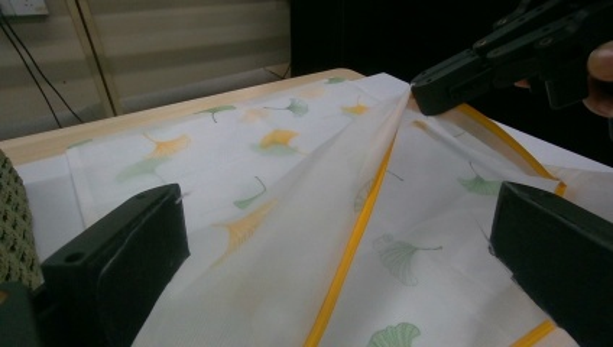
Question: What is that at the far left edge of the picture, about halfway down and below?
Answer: It's something greenish with a woven-looking texture, perhaps a basket, only partly in view.

Question: How far from the camera would you say the point at [253, 165] is? Answer in a sentence.
Answer: From the lens, the point at [253, 165] is about 0.329 m away.

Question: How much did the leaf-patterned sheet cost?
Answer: The photo can't tell me that.

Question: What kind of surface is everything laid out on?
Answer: It looks like a table with a light wood-coloured edge and a white top.

Question: How far is it from the point at [253, 165] over to the surface at [538, 219]? Answer in a sentence.
Answer: A string stretched from the point at [253, 165] to the surface at [538, 219] would measure 0.284 m.

